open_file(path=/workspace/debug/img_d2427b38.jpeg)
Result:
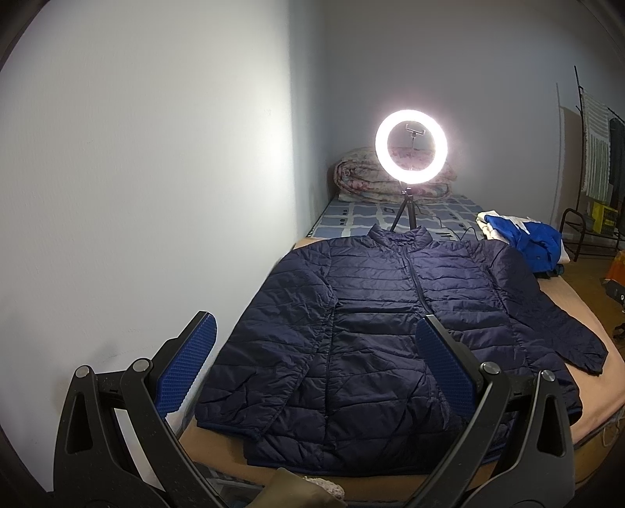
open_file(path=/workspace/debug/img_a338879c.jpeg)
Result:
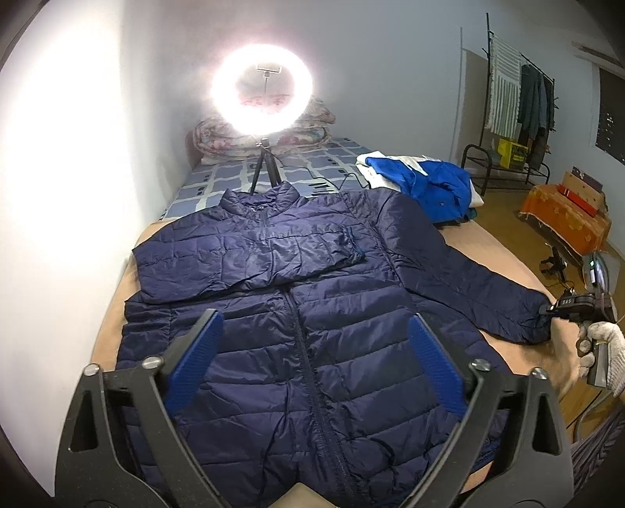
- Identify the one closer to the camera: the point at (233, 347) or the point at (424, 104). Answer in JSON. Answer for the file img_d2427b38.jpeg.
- {"answer": "point at (233, 347)"}
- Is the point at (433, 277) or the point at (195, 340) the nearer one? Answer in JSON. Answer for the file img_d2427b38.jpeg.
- {"answer": "point at (195, 340)"}
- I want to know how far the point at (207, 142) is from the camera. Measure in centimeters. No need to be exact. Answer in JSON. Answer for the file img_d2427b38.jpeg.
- {"answer_cm": 37}
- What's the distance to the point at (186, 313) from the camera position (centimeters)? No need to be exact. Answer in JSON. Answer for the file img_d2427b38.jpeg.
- {"answer_cm": 35}
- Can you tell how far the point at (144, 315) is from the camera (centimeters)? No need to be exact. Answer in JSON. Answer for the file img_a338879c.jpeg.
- {"answer_cm": 34}
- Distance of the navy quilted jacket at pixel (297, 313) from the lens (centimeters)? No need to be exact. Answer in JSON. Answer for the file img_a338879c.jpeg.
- {"answer_cm": 37}
